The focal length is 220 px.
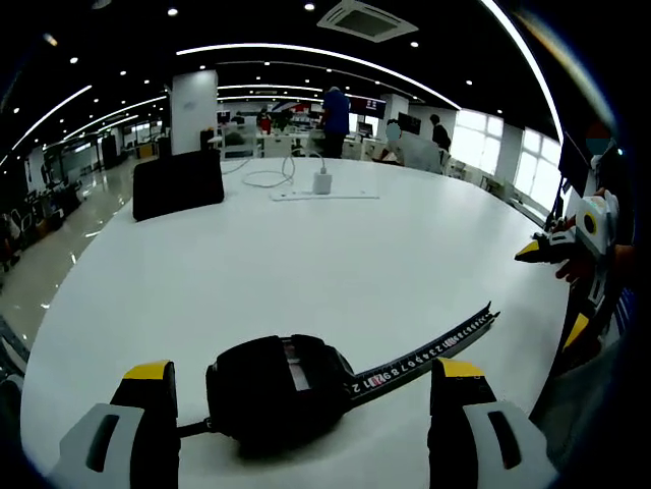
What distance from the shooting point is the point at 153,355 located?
15.3 cm

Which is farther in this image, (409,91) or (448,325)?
(409,91)

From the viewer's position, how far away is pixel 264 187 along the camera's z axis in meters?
0.559

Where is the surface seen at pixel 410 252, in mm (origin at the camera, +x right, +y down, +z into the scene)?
(166, -10, 344)

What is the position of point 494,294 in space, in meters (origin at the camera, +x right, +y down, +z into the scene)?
(0.301, 0.061, 0.262)

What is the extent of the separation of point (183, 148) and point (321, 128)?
3446mm

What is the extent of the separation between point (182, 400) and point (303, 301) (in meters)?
0.164

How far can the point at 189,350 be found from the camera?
16.7 centimetres

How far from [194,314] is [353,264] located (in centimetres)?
21.5

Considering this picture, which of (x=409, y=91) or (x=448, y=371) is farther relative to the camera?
(x=409, y=91)

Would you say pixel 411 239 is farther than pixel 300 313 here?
Yes

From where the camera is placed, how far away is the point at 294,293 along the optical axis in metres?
0.246

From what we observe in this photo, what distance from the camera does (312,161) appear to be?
36.90 inches

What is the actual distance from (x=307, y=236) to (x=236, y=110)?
6.610m

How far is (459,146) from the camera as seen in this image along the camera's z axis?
14.611ft

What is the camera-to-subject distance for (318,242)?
34.3 centimetres

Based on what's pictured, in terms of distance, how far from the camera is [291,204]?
471 mm

